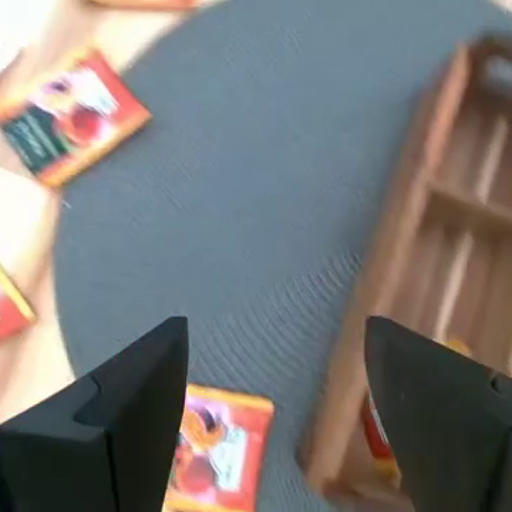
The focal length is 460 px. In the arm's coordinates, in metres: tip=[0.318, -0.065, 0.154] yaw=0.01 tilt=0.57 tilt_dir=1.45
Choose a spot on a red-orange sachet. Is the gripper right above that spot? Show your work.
Red-orange sachet: at (222, 441)
Going straight down, the gripper lands at: (233, 353)
Offset right in the picture ≈ -0.006 m
Offset up in the picture ≈ -0.047 m
Picture right, in the arm's axes = (cos(yaw), sin(yaw)) = (cos(0.01), sin(0.01)) = (1.000, 0.010)
Picture up, in the arm's axes = (-sin(yaw), cos(yaw)) = (-0.010, 1.000)
Move = offset right · picture right + offset up · picture up = -0.006 · (1.000, 0.010) + (-0.047) · (-0.010, 1.000) = (-0.006, -0.047) m
Target = tip + move = (0.318, -0.065) + (-0.006, -0.047) = (0.312, -0.112) m
Distance to move = √((-0.006)² + (-0.047)²) = 0.047 m
Lined up (within 0.02 m)? 0.047 ≥ 0.02, so no
